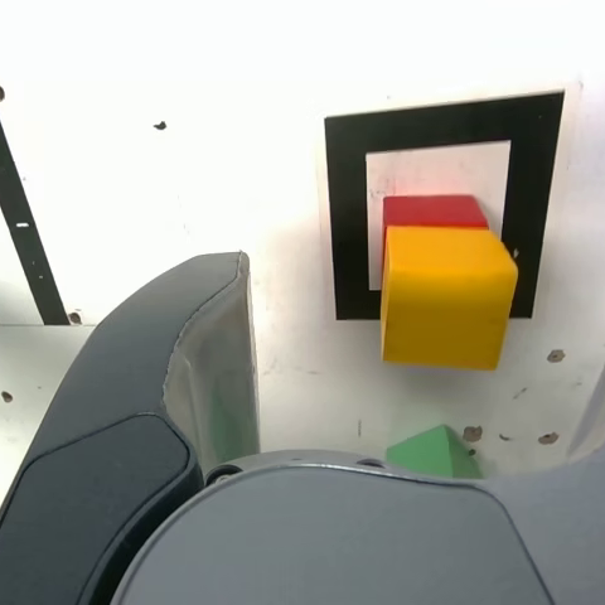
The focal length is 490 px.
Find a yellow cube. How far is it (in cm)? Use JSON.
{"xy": [449, 277], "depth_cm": 16.4}
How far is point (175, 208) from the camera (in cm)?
26.3
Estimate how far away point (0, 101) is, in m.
0.26
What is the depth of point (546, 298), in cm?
24.0
